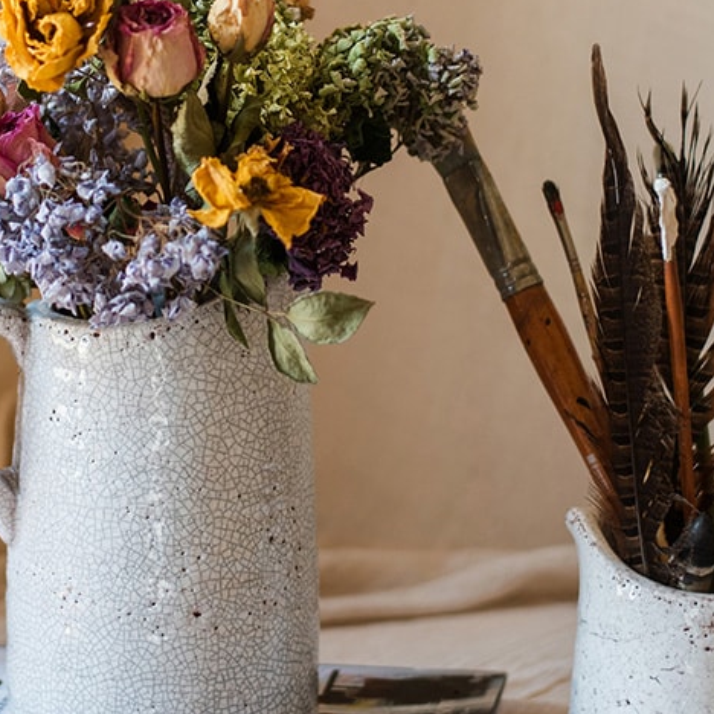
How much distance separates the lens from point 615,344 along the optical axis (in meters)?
0.88

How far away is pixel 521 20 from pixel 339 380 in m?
0.35

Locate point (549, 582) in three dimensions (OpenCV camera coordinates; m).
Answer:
(0.16, 0.18, 1.39)

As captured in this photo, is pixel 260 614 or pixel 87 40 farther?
pixel 260 614

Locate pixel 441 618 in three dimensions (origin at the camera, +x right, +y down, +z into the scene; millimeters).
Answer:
(67, 208, 1372)

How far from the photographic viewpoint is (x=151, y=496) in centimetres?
87

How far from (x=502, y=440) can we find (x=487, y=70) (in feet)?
1.06

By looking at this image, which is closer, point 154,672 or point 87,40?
point 87,40

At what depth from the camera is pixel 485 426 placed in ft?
5.02

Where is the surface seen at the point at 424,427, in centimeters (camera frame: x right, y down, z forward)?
(6, 6, 154)

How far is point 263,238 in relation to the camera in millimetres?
847

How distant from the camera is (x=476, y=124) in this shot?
1.49 metres

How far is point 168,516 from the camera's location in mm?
873

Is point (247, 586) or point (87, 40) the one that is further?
point (247, 586)

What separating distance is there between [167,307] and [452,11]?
72 centimetres

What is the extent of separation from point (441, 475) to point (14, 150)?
0.79 meters

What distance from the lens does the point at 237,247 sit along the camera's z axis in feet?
2.70

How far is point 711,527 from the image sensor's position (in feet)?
2.84

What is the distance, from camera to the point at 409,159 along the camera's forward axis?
1508 millimetres

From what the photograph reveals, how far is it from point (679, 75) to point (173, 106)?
72cm

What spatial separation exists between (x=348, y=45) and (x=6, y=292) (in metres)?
0.23
